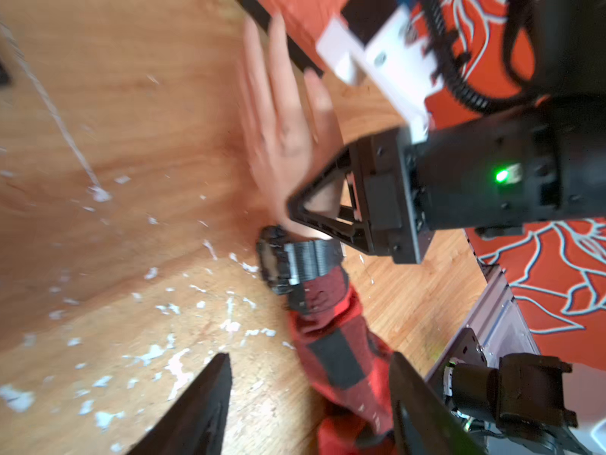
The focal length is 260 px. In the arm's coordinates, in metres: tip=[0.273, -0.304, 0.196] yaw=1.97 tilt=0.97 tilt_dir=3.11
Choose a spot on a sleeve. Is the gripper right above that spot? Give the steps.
Sleeve: pixel (345, 356)
Going straight down, the gripper lands at: (208, 343)
Offset right in the image ≈ 0.096 m
Offset up in the image ≈ -0.008 m
Image right, in the arm's axes = (cos(yaw), sin(yaw)) = (cos(1.97), sin(1.97)) = (-0.389, 0.921)
Image up, in the arm's axes = (-sin(yaw), cos(yaw)) = (-0.921, -0.389)
Move = offset right × image right + offset up × image up = 0.096 × (-0.389, 0.921) + (-0.008) × (-0.921, -0.389) = (-0.030, 0.092) m
New position = tip + move = (0.273, -0.304) + (-0.030, 0.092) = (0.243, -0.212) m
Length of the move = √((-0.030)² + 0.092²) = 0.097 m
Lined up (within 0.02 m)? 0.097 ≥ 0.02, so no
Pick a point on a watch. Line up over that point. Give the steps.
Watch: pixel (294, 262)
Going straight down, the gripper lands at: (208, 343)
Offset right in the image ≈ 0.040 m
Offset up in the image ≈ 0.058 m
Image right, in the arm's axes = (cos(yaw), sin(yaw)) = (cos(1.97), sin(1.97)) = (-0.389, 0.921)
Image up, in the arm's axes = (-sin(yaw), cos(yaw)) = (-0.921, -0.389)
Move = offset right × image right + offset up × image up = 0.040 × (-0.389, 0.921) + 0.058 × (-0.921, -0.389) = (-0.069, 0.014) m
New position = tip + move = (0.273, -0.304) + (-0.069, 0.014) = (0.204, -0.290) m
Length of the move = √((-0.069)² + 0.014²) = 0.070 m
Already lined up (within 0.02 m)? 0.070 ≥ 0.02, so no
